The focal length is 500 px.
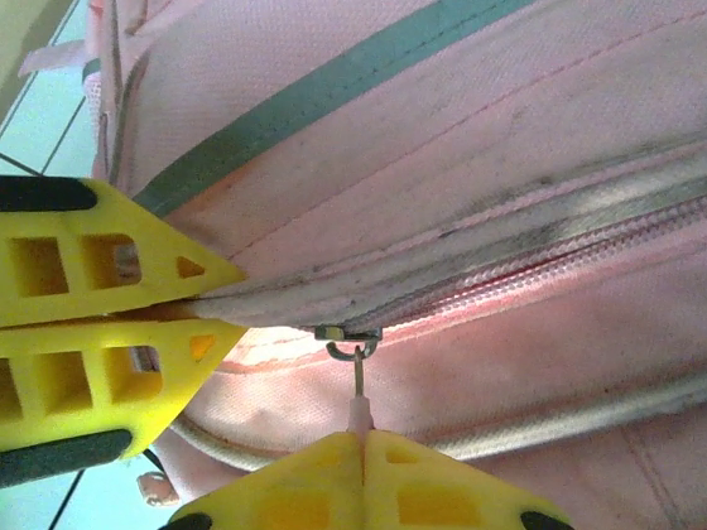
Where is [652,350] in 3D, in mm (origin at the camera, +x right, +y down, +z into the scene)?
(64, 18, 106)

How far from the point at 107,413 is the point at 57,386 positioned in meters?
0.01

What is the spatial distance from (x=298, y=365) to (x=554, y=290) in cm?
6.5

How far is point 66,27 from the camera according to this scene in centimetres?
45.1

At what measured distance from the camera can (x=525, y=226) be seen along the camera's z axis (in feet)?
0.33

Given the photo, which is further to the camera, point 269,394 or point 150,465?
point 150,465

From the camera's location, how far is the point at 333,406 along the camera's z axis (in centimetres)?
12.7

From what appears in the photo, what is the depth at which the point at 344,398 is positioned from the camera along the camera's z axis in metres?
0.13

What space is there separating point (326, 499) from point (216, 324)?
0.163 feet

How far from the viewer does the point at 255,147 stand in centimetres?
13.9

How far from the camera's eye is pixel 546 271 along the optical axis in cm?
10.5

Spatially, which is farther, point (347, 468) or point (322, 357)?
point (322, 357)

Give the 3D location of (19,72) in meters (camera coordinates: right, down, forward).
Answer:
(-0.314, -0.181, 0.466)

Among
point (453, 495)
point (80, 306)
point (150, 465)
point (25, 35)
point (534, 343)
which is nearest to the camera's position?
point (453, 495)

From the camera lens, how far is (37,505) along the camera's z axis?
27.3 centimetres

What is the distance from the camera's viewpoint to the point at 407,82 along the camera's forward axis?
0.416 ft

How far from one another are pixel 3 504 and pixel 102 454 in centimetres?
27.2

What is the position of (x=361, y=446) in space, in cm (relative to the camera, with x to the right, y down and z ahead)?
(0.1, 3.0, 8.3)

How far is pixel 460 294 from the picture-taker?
106mm

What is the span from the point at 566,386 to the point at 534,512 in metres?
0.06

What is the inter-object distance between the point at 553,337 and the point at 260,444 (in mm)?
81

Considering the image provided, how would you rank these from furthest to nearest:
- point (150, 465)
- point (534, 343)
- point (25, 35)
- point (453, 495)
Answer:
point (25, 35), point (150, 465), point (534, 343), point (453, 495)

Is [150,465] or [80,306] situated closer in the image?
[80,306]
